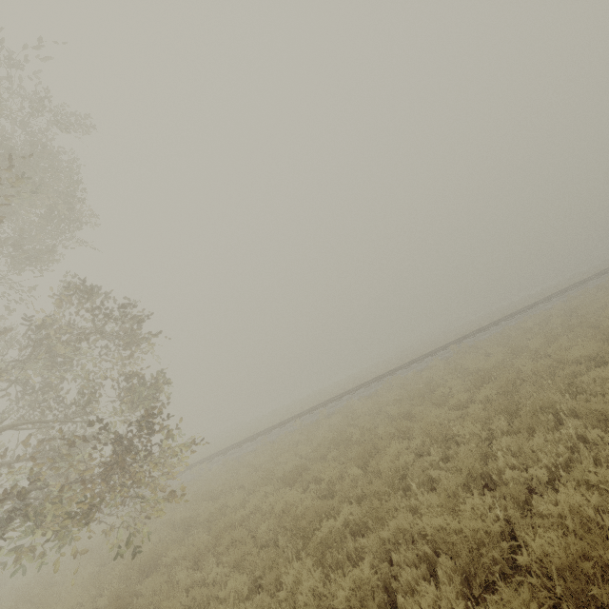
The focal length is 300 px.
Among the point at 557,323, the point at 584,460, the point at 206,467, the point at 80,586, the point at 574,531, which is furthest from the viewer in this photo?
the point at 206,467

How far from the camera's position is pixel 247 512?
8.44m

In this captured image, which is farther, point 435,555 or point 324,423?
point 324,423

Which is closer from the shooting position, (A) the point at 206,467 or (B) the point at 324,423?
(B) the point at 324,423

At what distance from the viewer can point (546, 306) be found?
21.6m

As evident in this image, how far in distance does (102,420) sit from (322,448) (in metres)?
6.99

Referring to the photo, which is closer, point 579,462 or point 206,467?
point 579,462

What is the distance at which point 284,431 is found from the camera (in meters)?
20.1

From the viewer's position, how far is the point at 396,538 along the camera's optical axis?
4.84 m

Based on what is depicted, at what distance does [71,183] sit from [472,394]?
16.1 m

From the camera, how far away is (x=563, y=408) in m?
6.02

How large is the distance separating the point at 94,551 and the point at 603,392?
670 inches

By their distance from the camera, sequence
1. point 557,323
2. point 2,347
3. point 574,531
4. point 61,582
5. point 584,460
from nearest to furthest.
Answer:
point 574,531, point 584,460, point 61,582, point 2,347, point 557,323

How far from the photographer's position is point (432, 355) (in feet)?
72.4

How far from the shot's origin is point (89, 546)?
520 inches

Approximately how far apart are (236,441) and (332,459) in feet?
70.4

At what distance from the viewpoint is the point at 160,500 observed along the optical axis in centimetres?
724

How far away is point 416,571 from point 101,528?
19426 millimetres

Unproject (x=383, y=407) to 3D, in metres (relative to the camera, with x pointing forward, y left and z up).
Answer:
(13.88, -3.58, -4.70)

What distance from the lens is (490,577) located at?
3602 mm

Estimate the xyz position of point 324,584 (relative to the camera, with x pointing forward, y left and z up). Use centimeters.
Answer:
(468, -31, -430)

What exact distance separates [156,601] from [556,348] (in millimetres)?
12840

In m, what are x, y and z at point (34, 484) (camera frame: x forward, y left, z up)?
(8.59, 7.61, -5.09)
